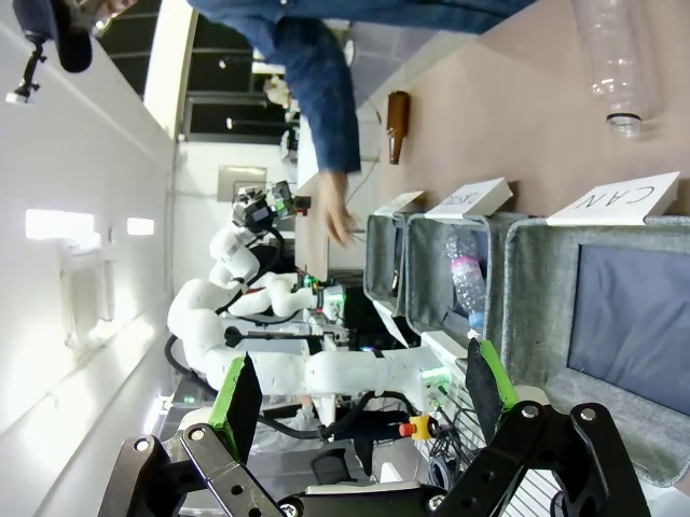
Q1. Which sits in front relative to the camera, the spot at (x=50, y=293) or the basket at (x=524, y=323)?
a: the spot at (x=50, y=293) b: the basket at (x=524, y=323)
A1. b

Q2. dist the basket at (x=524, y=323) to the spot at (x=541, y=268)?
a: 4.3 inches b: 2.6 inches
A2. b

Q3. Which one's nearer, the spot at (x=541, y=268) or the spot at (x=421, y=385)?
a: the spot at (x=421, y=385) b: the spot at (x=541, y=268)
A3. b

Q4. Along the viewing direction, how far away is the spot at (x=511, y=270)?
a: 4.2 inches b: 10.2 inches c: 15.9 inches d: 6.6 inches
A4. c

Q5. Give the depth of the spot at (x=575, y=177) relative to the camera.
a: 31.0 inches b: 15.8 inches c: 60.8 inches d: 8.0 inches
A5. b

